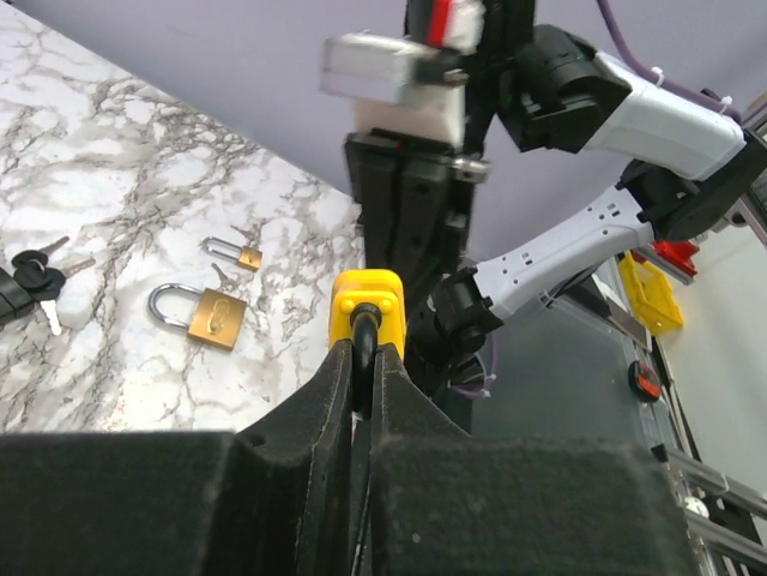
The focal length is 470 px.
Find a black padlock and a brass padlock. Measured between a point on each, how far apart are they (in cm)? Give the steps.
Black padlock: at (17, 303), depth ≈ 42.0 cm
Brass padlock: at (219, 315), depth ≈ 52.8 cm
Difference across the image ≈ 14.7 cm
Depth difference = 52.8 − 42.0 = 10.8 cm
Total distance = √(difference across the image² + depth difference²) = √(14.7² + 10.8²) = 18.2 cm
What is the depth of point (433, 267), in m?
0.273
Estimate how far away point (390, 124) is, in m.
0.241
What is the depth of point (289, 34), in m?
0.684
